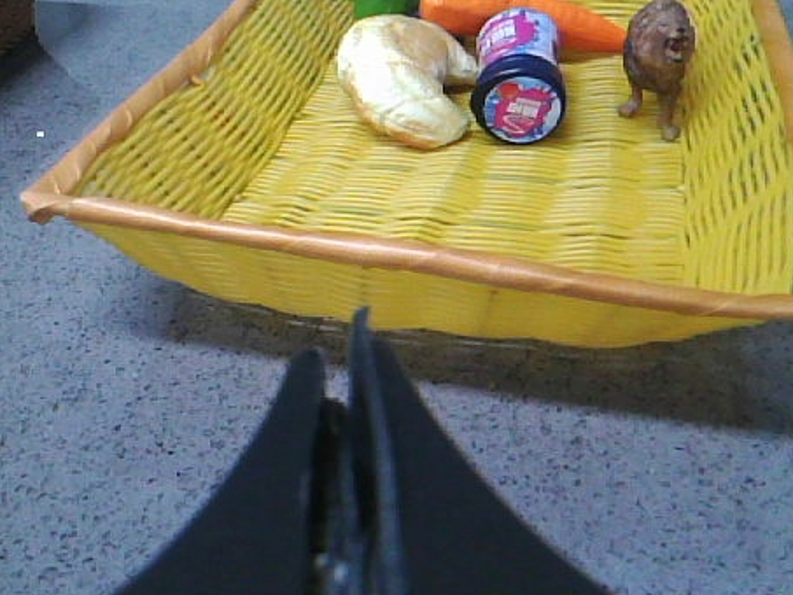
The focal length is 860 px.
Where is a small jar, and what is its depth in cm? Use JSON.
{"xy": [519, 100], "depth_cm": 45.2}
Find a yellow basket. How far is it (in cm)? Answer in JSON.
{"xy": [238, 177], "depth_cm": 44.3}
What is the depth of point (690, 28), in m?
0.42
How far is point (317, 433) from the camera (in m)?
0.09
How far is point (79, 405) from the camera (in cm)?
34.1
